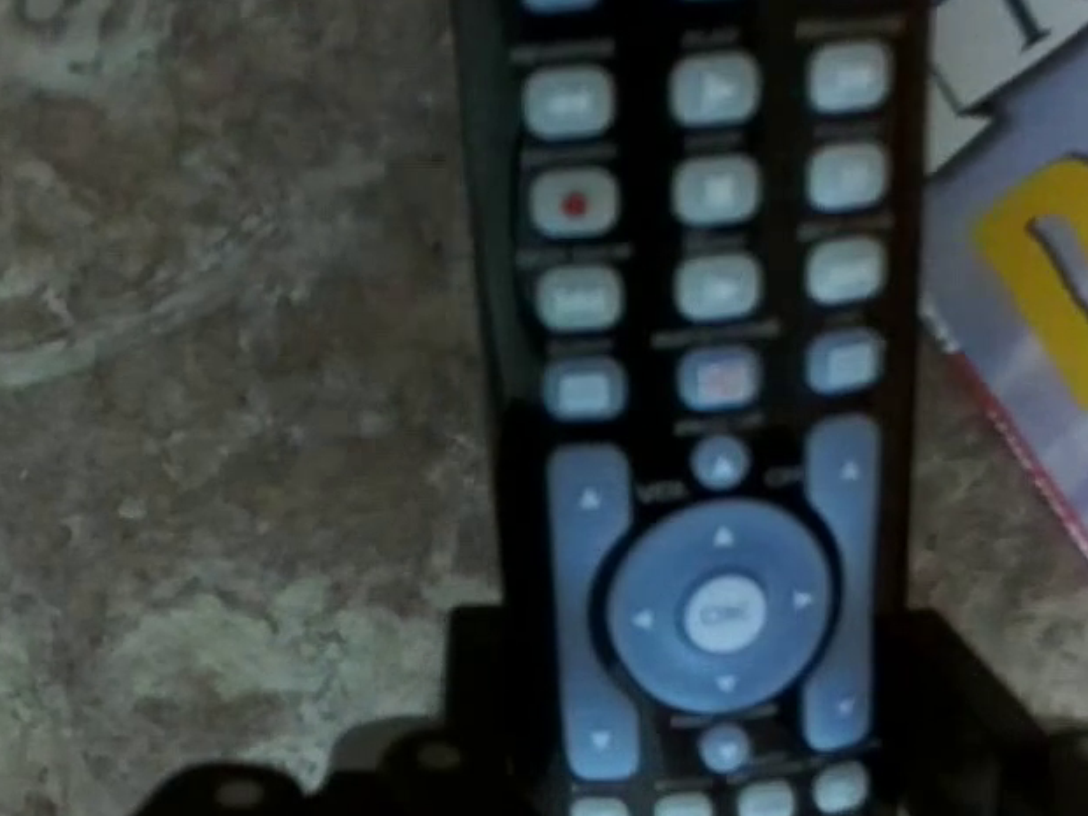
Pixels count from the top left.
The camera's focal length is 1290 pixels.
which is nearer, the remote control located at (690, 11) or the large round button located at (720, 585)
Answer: In this photo, of the remote control located at (690, 11) and the large round button located at (720, 585), the one closer to the camera is the remote control.
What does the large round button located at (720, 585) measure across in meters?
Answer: The real-world width of the large round button located at (720, 585) is close to 0.025m.
